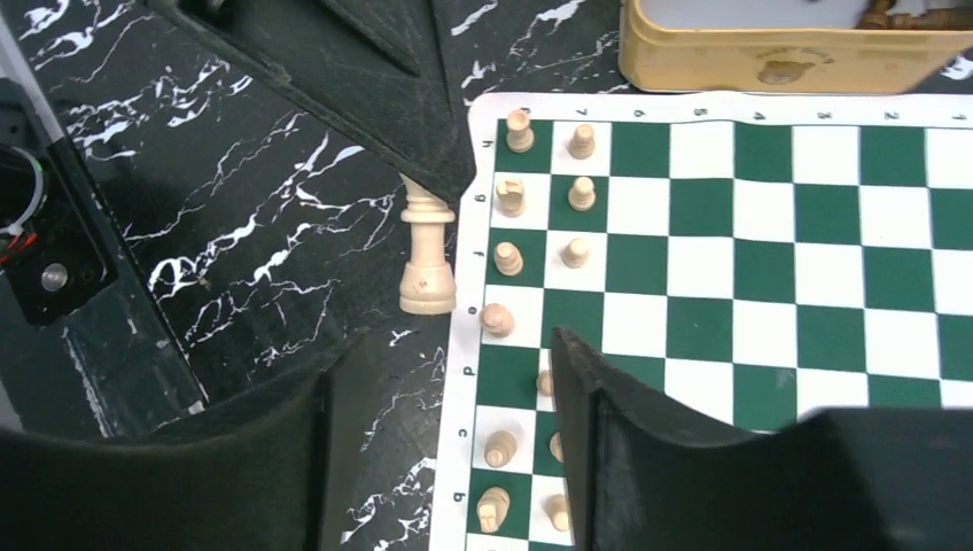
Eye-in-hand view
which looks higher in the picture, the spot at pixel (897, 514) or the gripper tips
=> the gripper tips
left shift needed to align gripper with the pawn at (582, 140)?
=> nope
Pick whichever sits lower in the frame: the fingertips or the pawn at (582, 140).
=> the fingertips
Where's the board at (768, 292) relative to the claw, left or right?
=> right
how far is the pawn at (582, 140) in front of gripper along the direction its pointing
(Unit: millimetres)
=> 172 millimeters
